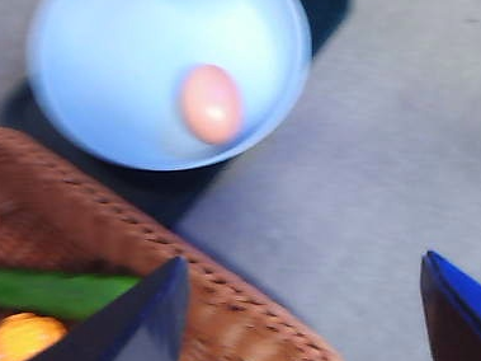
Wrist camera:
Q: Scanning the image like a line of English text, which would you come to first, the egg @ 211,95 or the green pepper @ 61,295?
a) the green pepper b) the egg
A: a) the green pepper
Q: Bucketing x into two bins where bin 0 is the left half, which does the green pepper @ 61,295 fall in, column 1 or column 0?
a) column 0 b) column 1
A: a) column 0
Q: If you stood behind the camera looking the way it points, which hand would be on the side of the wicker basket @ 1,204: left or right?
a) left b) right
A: a) left
